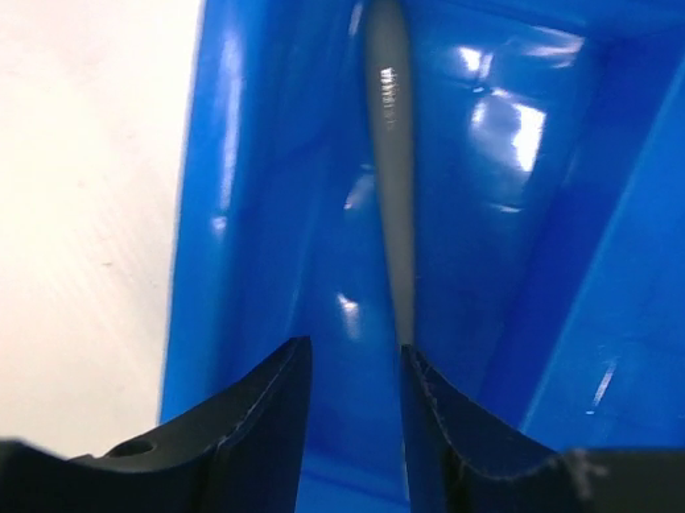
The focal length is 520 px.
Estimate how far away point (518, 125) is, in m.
0.17
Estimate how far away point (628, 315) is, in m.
0.19
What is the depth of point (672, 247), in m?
0.17
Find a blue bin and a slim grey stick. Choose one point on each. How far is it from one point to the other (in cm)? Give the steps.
Blue bin: pixel (606, 112), depth ~ 15.8 cm
Slim grey stick: pixel (387, 33), depth ~ 15.6 cm
Difference across the image ~ 7.1 cm
Depth difference = 15.8 - 15.6 = 0.2 cm
Straight-line distance = sqrt(difference across the image**2 + depth difference**2) = sqrt(7.1**2 + 0.2**2) = 7.1 cm
